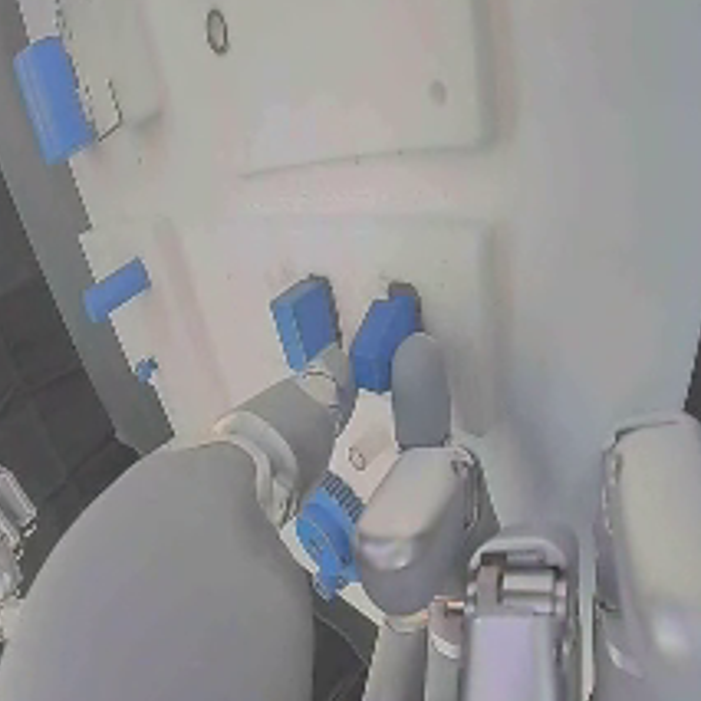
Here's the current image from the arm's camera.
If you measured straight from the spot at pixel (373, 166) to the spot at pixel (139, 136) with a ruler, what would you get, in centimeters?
roughly 15.6 centimeters
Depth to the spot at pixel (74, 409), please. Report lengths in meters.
roughly 1.152 meters
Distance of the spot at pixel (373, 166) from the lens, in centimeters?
roughly 13.1 centimeters
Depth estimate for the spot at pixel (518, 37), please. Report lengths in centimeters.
roughly 9.0 centimeters
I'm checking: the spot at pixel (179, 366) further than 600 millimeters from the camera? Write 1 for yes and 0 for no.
0
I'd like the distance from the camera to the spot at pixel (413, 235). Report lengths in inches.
roughly 4.8 inches
